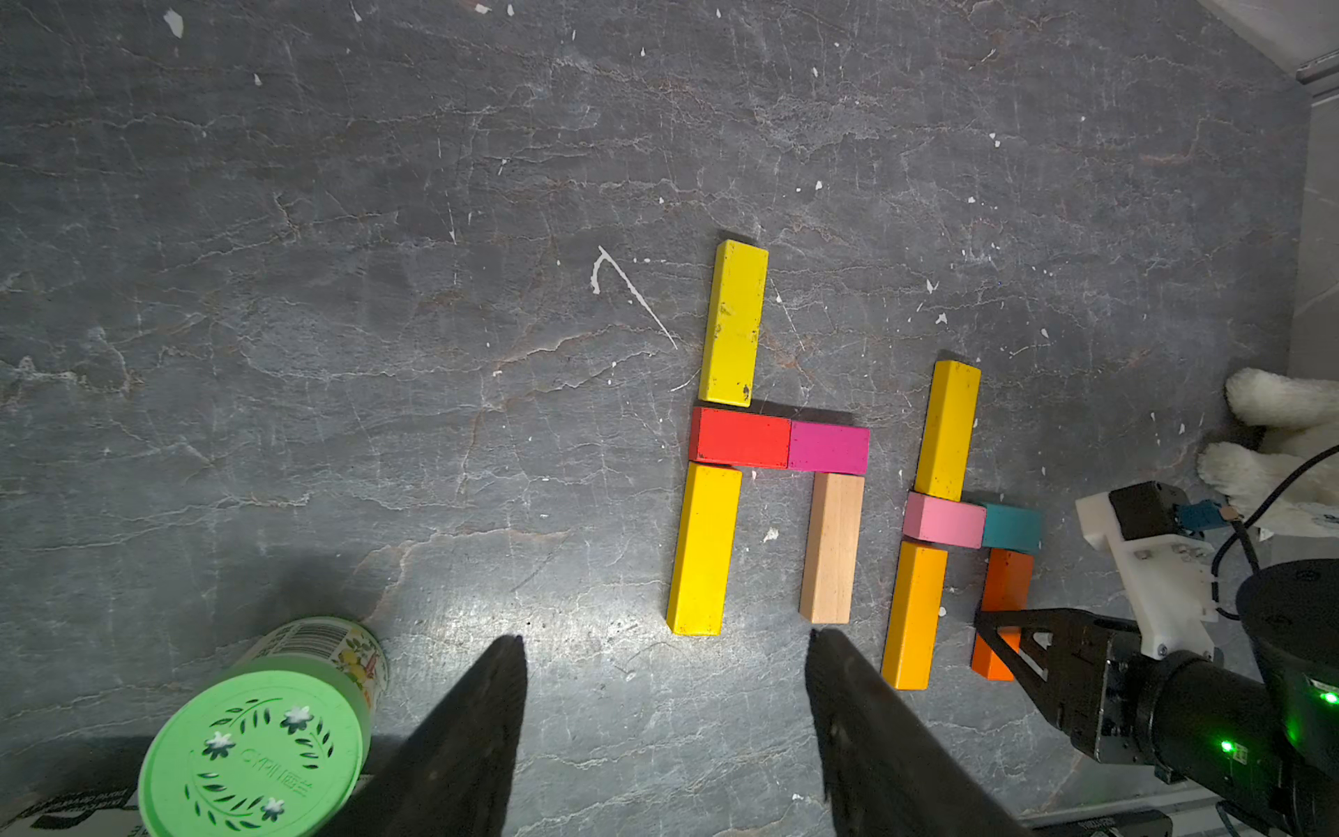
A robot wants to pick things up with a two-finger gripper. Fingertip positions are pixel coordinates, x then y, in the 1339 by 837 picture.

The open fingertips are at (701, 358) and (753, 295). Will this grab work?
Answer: No

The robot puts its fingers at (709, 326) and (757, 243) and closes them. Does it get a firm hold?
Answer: No

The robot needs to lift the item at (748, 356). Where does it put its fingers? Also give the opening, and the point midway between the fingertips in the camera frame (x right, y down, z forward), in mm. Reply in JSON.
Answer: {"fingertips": [[689, 317], [765, 335]], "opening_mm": 51, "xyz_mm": [36, -43, 283]}

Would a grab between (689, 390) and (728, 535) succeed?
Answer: No

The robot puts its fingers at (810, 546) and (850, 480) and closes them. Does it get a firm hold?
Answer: No

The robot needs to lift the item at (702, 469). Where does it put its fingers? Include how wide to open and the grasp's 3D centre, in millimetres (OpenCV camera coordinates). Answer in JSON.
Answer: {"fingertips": [[662, 515], [743, 520]], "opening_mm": 53, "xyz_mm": [22, 64, 278]}

